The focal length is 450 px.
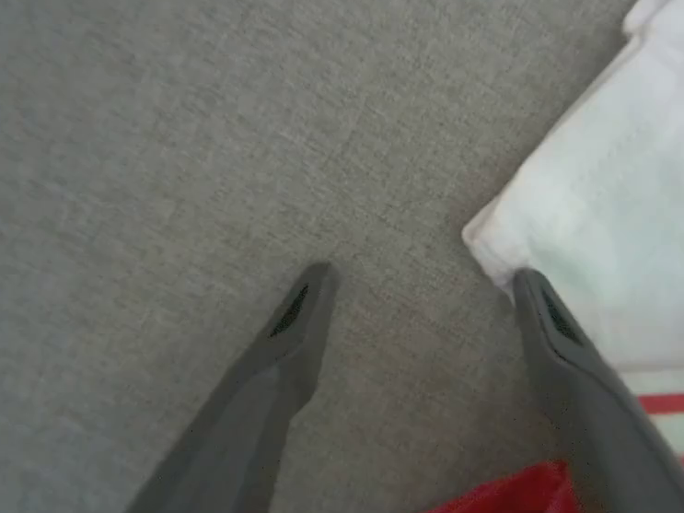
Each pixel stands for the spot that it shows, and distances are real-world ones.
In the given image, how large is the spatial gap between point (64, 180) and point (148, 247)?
20 mm

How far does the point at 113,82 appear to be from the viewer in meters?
0.092

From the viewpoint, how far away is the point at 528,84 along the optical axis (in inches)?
3.52

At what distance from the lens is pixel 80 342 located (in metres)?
0.097

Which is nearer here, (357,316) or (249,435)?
(249,435)

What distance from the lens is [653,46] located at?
0.288ft

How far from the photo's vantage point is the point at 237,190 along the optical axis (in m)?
0.093

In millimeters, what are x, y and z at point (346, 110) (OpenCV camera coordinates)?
(1, -29, 91)

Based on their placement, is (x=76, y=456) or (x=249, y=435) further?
(x=76, y=456)

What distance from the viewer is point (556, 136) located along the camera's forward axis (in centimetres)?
8.8

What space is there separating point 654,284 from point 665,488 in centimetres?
5.1

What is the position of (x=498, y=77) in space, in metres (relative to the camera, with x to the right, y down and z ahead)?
(0.033, -0.037, 0.090)

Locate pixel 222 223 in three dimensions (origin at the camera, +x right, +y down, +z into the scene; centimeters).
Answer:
(-2.3, -0.7, 9.3)

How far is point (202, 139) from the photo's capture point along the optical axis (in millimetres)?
92

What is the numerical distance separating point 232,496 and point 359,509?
45 millimetres

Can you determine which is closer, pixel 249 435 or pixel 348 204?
pixel 249 435

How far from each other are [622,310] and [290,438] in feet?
0.250

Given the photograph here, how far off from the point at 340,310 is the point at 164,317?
0.113 ft

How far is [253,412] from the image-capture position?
74 millimetres

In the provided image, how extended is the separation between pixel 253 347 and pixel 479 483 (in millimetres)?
57

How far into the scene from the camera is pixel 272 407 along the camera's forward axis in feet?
0.248
